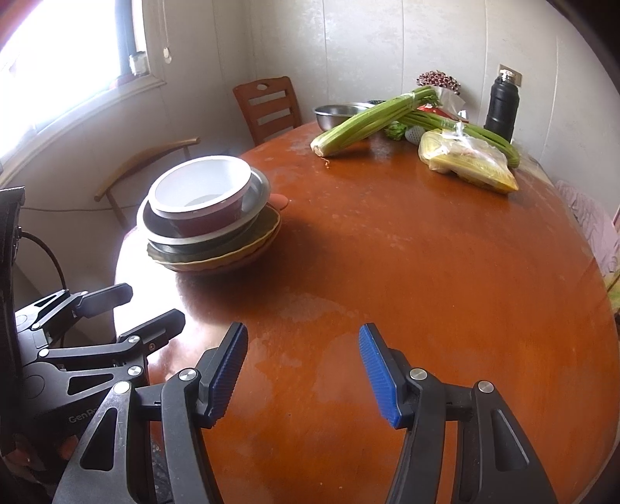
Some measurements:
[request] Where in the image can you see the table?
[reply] x=426, y=271
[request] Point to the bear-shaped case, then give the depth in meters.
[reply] I can't find the bear-shaped case in this picture.
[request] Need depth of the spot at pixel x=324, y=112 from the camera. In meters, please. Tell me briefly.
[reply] It's 0.545 meters away.
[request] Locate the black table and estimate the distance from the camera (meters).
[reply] This photo doesn't show any black table.
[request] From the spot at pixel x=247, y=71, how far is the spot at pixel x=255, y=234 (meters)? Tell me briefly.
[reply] Around 1.432 meters.
